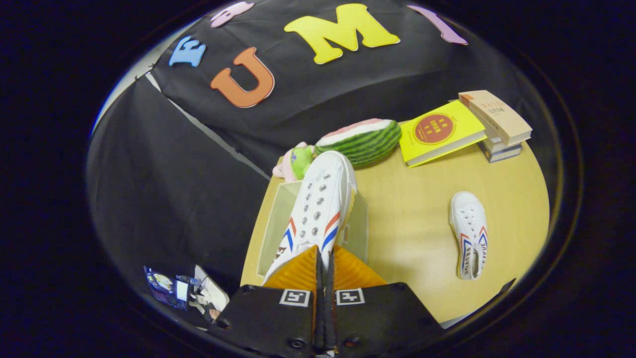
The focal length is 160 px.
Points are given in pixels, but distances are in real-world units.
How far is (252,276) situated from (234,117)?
34.56 inches

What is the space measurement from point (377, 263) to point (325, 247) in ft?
0.928

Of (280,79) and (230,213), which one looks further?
(230,213)

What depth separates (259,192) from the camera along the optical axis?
1.066m

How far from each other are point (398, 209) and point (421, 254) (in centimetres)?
15.4

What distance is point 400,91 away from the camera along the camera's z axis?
0.493m

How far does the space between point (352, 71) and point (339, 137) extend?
0.342m

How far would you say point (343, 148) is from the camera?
45.8cm

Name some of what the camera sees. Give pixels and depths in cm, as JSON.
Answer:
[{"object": "open storage box", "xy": [271, 233], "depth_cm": 36.1}, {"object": "yellow book", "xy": [440, 131], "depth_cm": 34.3}, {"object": "white shoe", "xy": [318, 209], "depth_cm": 16.2}, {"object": "watermelon toy", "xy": [365, 139], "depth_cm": 42.7}, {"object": "table", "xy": [412, 238], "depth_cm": 31.5}]

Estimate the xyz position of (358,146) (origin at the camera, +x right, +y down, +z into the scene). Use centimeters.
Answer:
(10.4, -11.1, 44.1)

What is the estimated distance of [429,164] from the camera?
406 mm

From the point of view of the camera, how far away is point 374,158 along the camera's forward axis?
469 mm

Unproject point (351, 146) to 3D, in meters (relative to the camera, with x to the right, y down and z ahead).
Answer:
(0.082, -0.113, 0.446)

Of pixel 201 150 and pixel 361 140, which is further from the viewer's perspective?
pixel 201 150

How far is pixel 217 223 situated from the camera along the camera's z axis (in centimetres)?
77.4

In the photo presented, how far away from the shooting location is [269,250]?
1.118 feet

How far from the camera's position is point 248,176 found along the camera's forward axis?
3.284 feet

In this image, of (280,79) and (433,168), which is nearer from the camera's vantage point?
(433,168)
